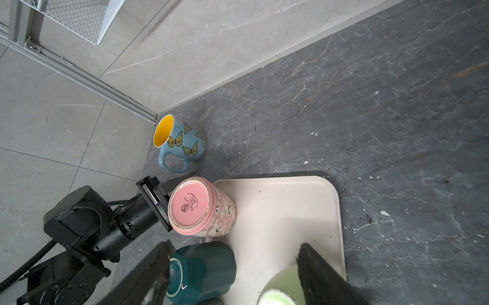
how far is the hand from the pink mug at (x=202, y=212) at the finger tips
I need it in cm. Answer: 18.6 cm
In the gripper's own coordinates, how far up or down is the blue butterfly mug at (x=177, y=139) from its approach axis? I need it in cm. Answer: 7.4 cm down
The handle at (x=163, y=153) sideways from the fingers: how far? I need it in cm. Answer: 16.7 cm to the left
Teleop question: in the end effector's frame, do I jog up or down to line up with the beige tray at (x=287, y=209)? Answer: Down
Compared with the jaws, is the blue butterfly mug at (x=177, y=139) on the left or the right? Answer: Left
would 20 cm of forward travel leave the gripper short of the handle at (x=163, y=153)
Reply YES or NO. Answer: YES
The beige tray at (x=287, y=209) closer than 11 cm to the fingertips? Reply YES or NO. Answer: NO
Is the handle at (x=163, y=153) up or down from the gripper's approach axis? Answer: Down
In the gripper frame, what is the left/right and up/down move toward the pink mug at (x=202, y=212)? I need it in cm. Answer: 4.6 cm to the left / 11.3 cm down
